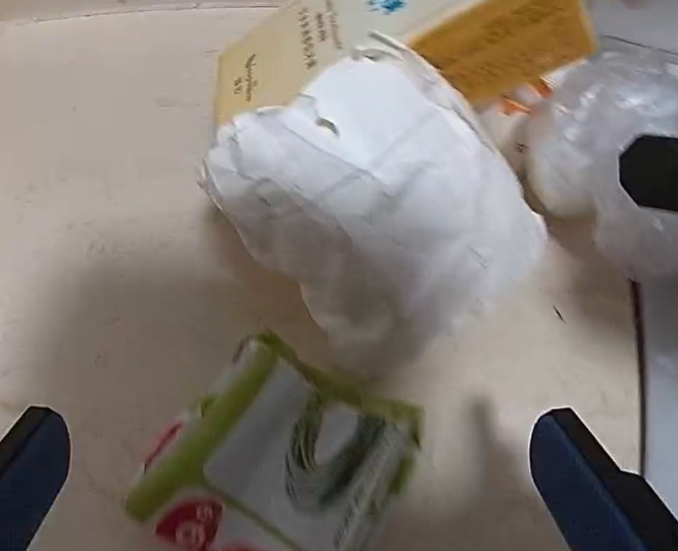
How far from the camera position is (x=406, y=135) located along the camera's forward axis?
0.121 metres

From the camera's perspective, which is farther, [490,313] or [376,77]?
[490,313]

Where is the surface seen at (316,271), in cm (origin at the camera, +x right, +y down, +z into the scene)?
(-0.5, -0.1, 12.3)

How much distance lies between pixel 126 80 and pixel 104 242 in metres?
0.094

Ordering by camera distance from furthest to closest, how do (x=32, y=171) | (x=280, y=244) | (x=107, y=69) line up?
(x=107, y=69) > (x=32, y=171) > (x=280, y=244)

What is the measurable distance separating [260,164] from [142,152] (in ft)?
0.391

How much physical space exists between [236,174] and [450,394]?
0.087 meters

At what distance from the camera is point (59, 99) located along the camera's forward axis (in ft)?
0.752

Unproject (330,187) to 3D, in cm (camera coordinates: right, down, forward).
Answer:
(-0.2, -1.8, 11.4)

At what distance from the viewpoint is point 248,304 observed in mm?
170

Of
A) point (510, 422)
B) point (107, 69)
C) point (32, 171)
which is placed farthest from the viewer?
point (107, 69)

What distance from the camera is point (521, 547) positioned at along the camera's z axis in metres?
0.129

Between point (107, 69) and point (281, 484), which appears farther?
point (107, 69)

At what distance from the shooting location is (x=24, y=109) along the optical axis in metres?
0.228

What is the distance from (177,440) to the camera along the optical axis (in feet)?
0.396

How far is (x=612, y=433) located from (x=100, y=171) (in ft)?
0.676

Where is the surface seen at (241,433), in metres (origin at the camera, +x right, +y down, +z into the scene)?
(-0.023, 0.038, 0.126)

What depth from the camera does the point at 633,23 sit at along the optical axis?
8.86 inches

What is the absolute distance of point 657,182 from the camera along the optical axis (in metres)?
0.121

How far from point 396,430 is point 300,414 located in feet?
0.090

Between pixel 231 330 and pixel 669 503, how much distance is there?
0.146 m

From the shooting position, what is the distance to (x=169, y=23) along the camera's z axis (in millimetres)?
255

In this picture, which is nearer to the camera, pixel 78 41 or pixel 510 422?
pixel 510 422
